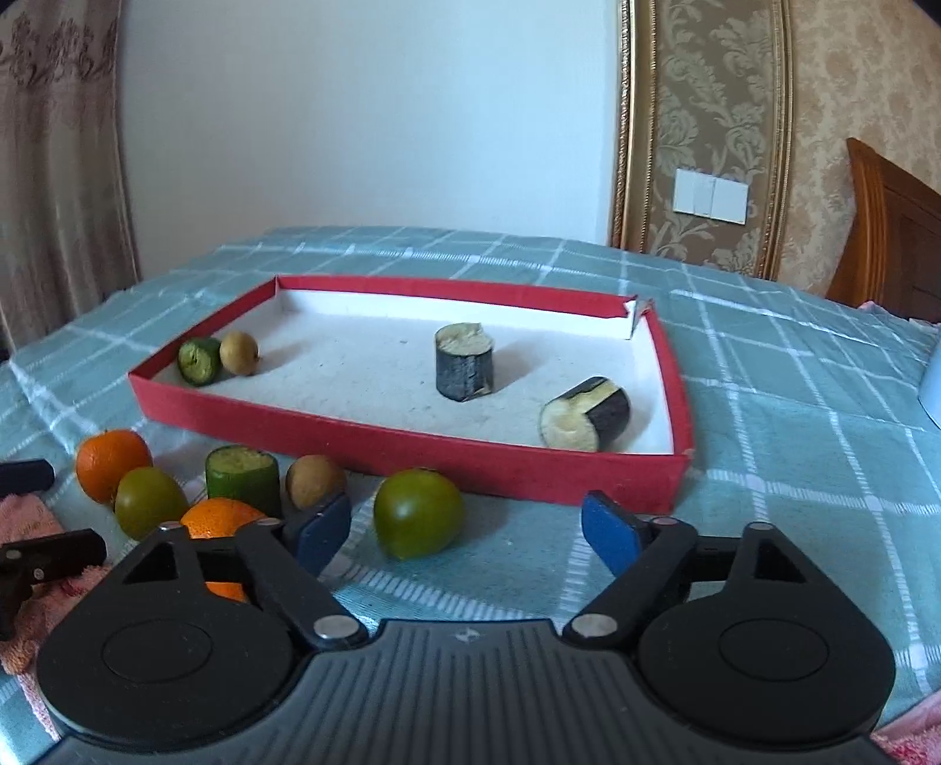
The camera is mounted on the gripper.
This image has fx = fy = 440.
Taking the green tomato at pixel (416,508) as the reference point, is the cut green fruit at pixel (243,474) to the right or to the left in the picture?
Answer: Left
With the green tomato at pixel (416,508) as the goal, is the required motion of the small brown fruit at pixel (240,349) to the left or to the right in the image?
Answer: Right
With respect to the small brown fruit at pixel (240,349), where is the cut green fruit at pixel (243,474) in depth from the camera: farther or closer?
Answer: Closer
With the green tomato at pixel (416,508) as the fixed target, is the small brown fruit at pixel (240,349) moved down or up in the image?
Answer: Down
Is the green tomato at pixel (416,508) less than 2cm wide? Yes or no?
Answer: No
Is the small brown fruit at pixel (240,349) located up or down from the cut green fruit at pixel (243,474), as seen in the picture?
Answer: Up
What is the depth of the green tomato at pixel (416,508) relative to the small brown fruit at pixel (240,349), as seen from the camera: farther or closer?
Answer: Closer
